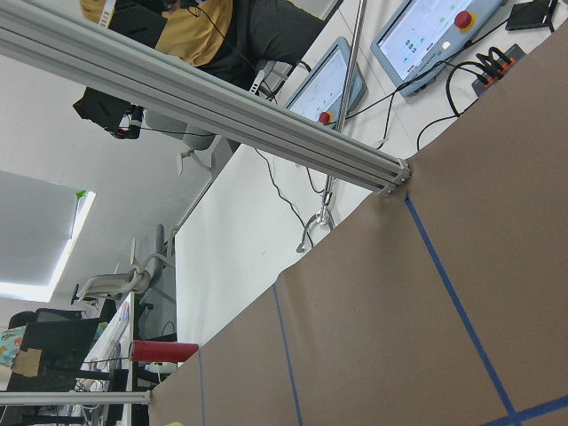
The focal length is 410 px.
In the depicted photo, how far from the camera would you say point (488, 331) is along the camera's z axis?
52.8 centimetres

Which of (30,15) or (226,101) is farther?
(226,101)

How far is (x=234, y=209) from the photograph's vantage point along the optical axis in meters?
1.441

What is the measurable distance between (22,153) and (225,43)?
6.840 feet

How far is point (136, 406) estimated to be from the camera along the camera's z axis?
188.7 cm

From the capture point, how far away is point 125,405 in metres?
1.914

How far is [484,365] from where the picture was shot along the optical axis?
1.716ft

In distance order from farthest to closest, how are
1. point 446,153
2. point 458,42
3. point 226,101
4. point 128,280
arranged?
point 128,280
point 458,42
point 446,153
point 226,101

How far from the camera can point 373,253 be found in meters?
0.720

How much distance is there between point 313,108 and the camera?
1.116 metres

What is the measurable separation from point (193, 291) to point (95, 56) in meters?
1.253

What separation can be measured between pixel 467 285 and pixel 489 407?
0.503 feet

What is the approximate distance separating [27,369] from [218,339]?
55.75 inches

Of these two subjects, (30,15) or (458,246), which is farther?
(458,246)

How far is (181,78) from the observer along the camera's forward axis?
1.523ft

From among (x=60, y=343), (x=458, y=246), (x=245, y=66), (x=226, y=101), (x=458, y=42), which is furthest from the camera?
(x=60, y=343)

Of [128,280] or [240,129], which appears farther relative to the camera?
[128,280]

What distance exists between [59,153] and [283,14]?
220.4 cm

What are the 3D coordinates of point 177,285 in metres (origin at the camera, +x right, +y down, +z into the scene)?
(-0.453, 0.309, 1.722)

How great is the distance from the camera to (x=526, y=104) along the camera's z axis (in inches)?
21.75

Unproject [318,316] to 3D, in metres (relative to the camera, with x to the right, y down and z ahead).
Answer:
(0.065, 0.204, 0.801)

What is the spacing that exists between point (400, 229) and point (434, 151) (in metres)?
0.137

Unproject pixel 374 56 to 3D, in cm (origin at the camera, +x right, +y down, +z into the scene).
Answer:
(21.7, -37.9, 100.0)
